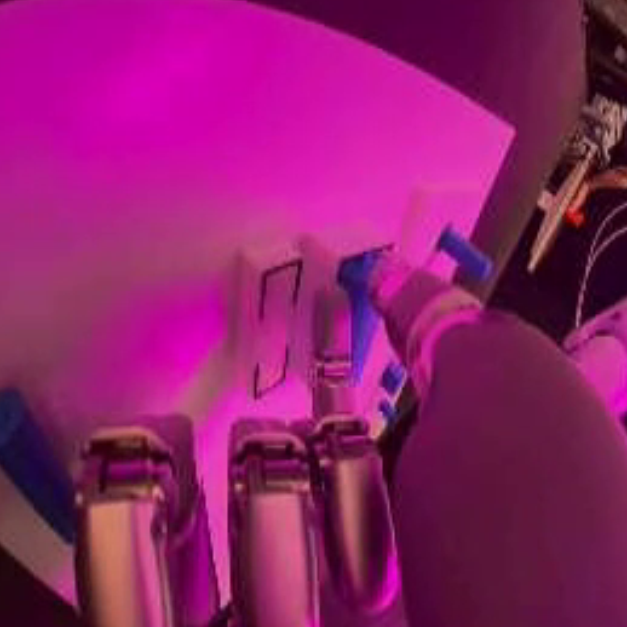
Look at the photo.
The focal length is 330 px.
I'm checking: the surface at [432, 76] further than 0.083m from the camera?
Yep.
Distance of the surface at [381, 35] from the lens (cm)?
Approximately 11.2cm.
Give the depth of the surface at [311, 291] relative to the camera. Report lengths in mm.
I'd estimate 138mm.
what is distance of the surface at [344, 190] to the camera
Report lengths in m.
Maybe 0.143m.
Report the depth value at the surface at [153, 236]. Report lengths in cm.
Estimated at 9.3cm.
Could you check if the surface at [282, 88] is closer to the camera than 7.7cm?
Nope.
